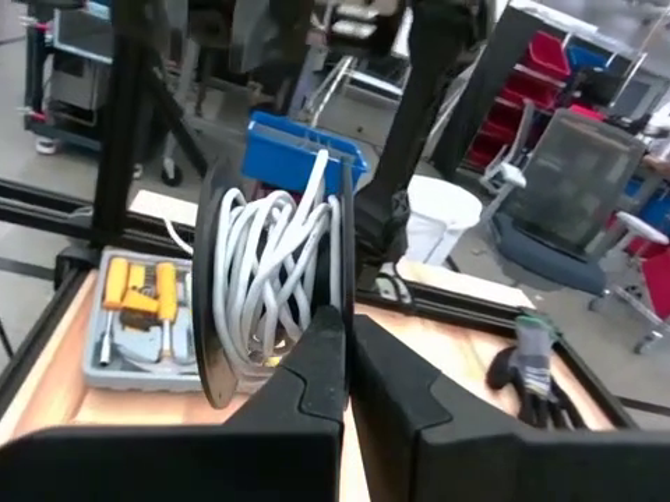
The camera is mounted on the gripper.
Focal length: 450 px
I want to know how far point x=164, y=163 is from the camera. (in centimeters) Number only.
237.3
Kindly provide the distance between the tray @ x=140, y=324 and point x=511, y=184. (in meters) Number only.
2.040
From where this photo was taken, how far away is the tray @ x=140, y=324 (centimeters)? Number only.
45.3
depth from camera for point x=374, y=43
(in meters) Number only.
0.242
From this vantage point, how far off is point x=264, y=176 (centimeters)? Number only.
198.7
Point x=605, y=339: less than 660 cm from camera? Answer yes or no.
yes
